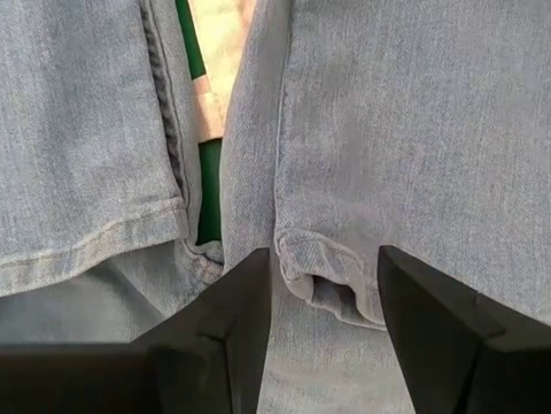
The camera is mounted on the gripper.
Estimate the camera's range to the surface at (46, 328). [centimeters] 15.2 cm
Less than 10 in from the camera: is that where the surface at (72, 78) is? yes
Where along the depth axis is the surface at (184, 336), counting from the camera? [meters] 0.059 m
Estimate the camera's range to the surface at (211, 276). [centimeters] 14.4 cm
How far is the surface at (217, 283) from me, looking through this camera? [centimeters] 8.1 cm
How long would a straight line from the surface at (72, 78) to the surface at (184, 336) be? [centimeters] 12.6 cm
